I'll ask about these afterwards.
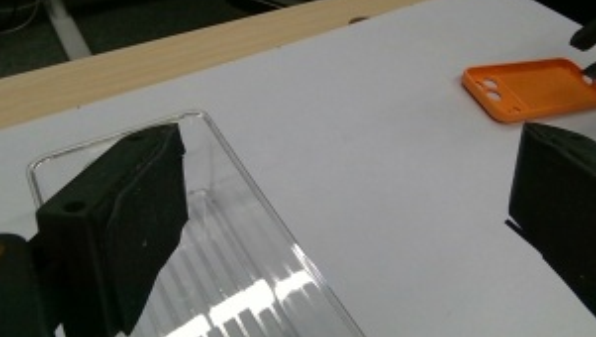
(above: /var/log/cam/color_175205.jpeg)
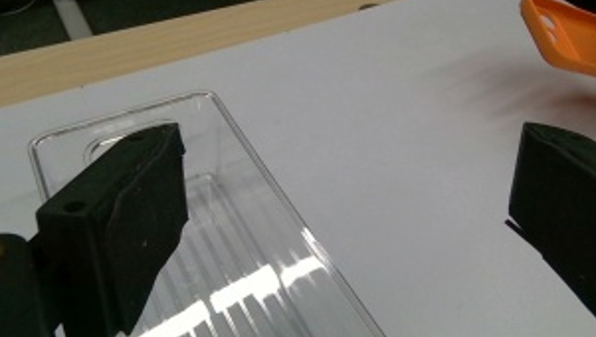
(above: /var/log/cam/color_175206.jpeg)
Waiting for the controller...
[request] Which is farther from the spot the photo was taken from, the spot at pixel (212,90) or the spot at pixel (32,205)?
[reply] The spot at pixel (212,90), by depth.
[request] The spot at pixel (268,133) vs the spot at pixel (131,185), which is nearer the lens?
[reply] The spot at pixel (131,185) is the nearer one.
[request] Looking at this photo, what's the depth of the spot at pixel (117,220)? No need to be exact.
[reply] Estimated at 7 centimeters.
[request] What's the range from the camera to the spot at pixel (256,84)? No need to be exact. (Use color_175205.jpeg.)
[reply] The camera is 41 centimeters from the spot at pixel (256,84).
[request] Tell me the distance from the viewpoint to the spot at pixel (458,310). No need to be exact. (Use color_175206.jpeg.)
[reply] 26 centimeters or so.
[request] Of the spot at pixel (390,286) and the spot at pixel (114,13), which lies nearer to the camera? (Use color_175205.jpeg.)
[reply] The spot at pixel (390,286), I think.
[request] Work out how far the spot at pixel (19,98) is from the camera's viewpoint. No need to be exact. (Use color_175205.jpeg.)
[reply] Roughly 40 centimeters from the viewpoint.
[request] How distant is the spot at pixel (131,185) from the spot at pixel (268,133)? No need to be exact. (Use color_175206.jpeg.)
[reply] roughly 27 centimeters
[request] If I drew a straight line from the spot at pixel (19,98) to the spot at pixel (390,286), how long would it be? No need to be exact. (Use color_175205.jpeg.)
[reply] About 36 centimeters.
